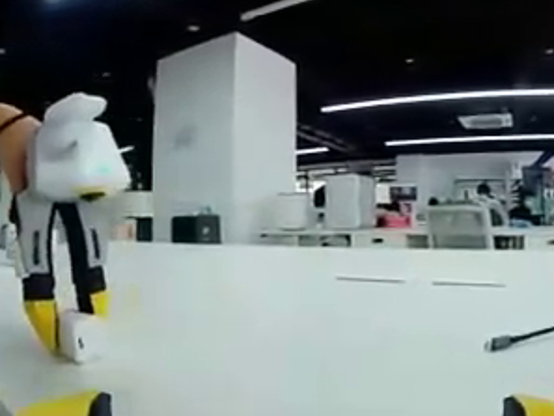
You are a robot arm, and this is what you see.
Tell me the distance from the camera to the spot at (142, 180). Roughly is fine.
The spot at (142, 180) has a depth from the camera of 422cm.
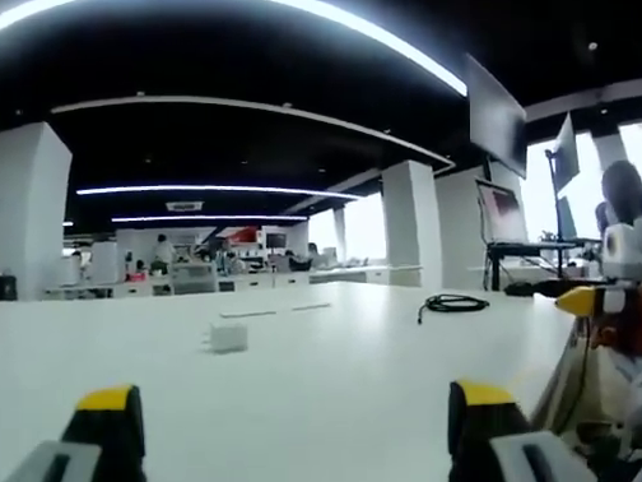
Tell me the distance from the camera to the spot at (326, 198). Roughly is fine.
The spot at (326, 198) has a depth from the camera of 600cm.
